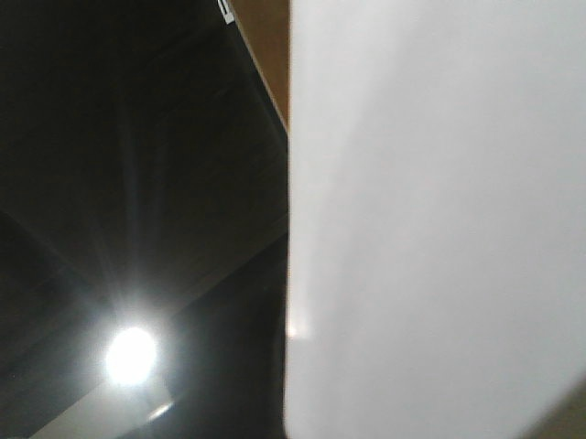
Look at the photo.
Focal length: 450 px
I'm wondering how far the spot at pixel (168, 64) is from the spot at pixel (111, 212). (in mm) 348 millimetres
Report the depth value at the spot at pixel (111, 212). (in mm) 997 millimetres
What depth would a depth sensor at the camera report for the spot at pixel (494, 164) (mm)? 43 millimetres
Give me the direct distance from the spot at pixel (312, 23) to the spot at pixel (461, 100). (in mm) 22 millimetres
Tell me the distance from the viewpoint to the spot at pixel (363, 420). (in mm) 64 millimetres
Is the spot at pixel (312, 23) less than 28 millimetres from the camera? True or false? false
